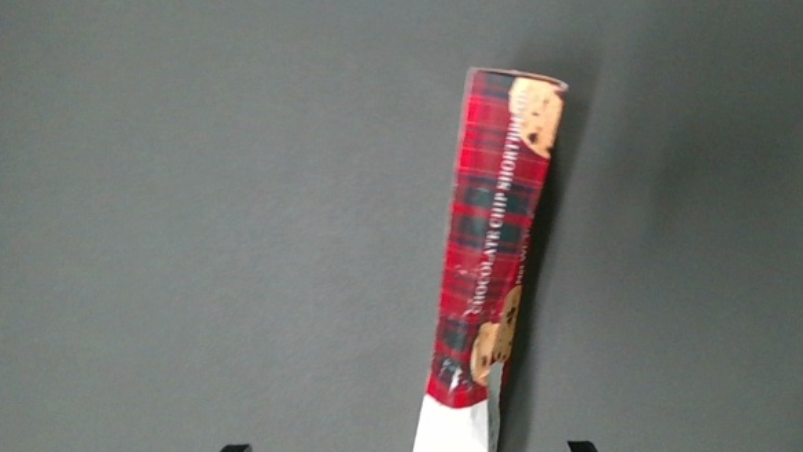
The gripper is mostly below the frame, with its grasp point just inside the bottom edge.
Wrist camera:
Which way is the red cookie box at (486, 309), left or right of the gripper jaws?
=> I'd say right.
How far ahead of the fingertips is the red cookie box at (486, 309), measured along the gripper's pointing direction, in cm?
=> Close to 7.0 cm.
